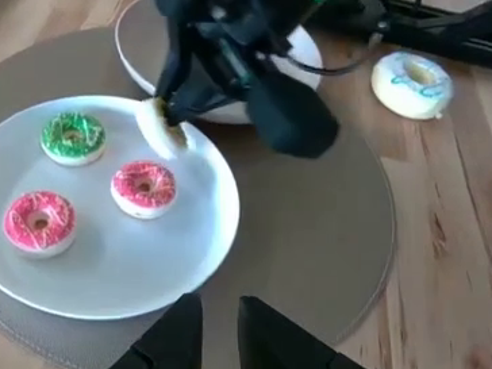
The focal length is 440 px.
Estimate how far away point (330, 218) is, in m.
0.370
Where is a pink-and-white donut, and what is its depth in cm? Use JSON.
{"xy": [39, 216], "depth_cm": 31.0}
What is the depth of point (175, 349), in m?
0.075
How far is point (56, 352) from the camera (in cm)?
27.6
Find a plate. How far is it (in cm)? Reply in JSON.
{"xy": [135, 262], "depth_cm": 31.6}
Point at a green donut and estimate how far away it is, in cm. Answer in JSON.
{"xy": [72, 137], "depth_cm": 34.7}
